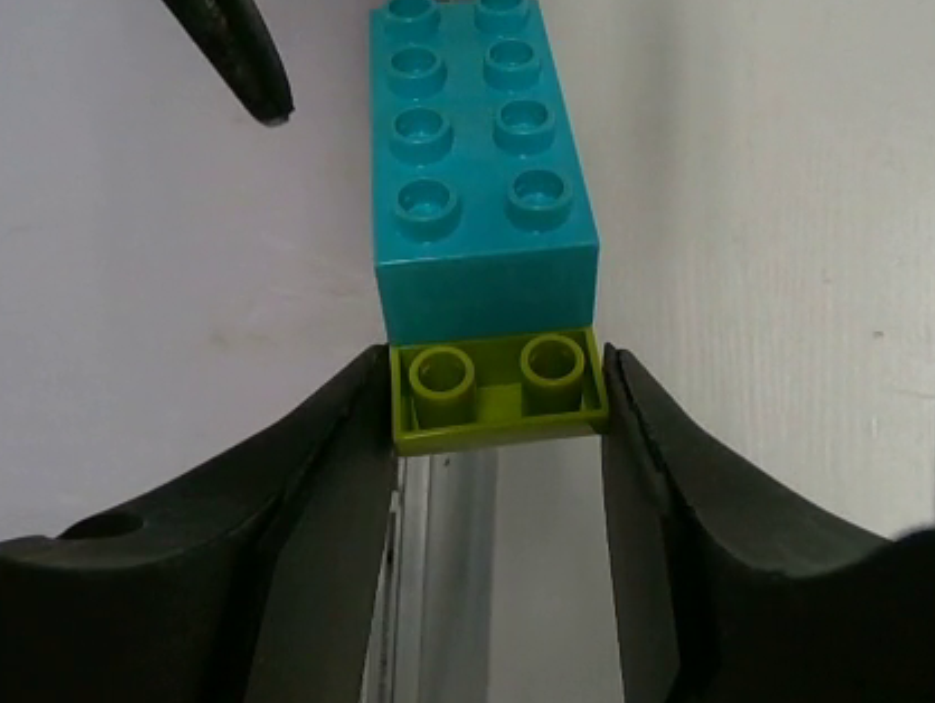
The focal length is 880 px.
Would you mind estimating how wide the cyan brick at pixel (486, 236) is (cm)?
3.1 centimeters

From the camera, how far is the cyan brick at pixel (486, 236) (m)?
0.125 meters

